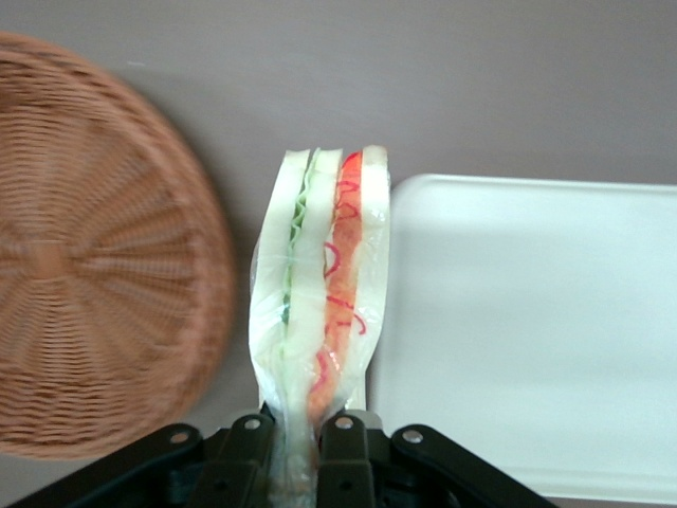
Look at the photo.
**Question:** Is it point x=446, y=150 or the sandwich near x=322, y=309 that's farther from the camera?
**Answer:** point x=446, y=150

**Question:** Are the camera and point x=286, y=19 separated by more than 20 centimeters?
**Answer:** yes

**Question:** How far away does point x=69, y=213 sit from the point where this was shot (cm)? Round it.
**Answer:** 31 centimeters

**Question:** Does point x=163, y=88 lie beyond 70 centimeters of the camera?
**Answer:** no

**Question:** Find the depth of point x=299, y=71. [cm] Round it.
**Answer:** 29 centimeters

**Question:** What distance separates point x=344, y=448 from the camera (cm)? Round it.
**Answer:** 11 centimeters

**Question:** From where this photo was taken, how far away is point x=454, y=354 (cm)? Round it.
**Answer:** 33 centimeters

